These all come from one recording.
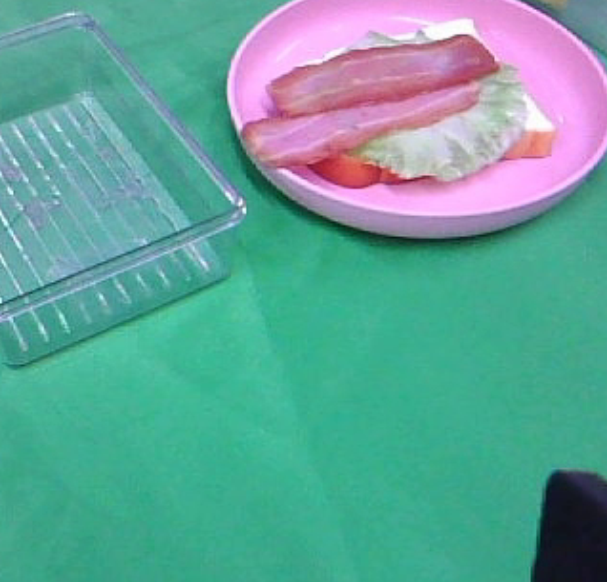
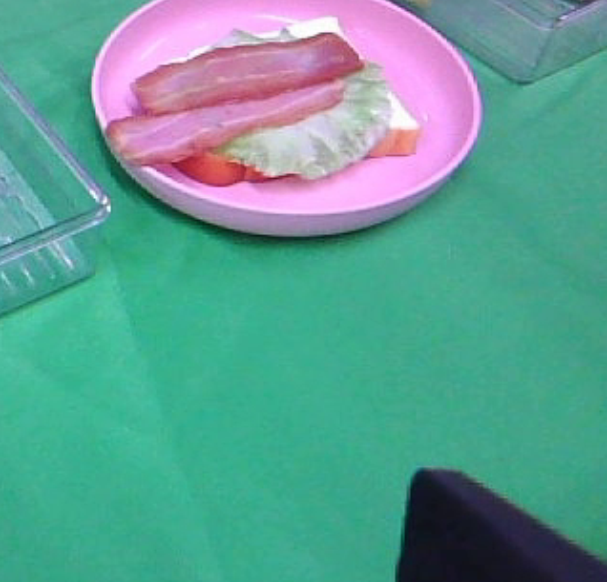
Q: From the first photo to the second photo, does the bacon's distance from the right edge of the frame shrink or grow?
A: grow
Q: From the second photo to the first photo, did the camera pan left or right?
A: left
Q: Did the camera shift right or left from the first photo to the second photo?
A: right
